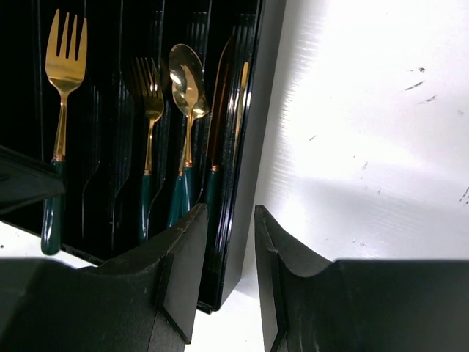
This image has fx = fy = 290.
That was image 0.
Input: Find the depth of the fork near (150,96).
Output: Around 0.273 meters.
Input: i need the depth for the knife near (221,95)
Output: Around 0.246 meters.
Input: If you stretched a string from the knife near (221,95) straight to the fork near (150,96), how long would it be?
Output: Around 0.075 meters.
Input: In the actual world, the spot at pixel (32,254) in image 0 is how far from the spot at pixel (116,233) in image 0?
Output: Around 0.213 meters.
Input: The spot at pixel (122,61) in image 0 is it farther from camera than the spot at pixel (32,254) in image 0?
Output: No.
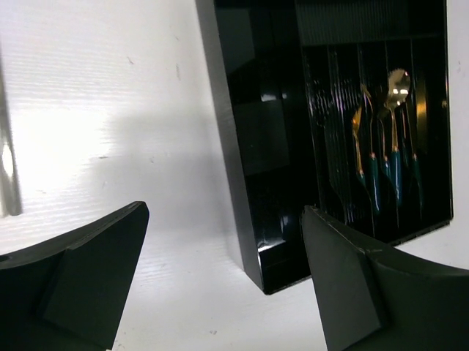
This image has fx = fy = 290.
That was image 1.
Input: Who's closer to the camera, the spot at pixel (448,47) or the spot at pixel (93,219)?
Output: The spot at pixel (93,219).
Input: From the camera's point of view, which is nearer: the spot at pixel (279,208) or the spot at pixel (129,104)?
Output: The spot at pixel (129,104).
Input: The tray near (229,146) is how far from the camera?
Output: Around 0.292 meters.
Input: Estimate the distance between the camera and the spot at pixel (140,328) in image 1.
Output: Around 0.306 meters.
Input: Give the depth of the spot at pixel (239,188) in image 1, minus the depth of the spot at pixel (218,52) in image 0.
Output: 0.057 meters.
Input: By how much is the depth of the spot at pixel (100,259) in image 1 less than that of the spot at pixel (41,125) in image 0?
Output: 0.182 meters.
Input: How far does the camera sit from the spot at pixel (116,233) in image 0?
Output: Around 0.295 meters.
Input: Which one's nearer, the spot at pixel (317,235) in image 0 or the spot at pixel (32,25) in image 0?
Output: The spot at pixel (317,235) in image 0.
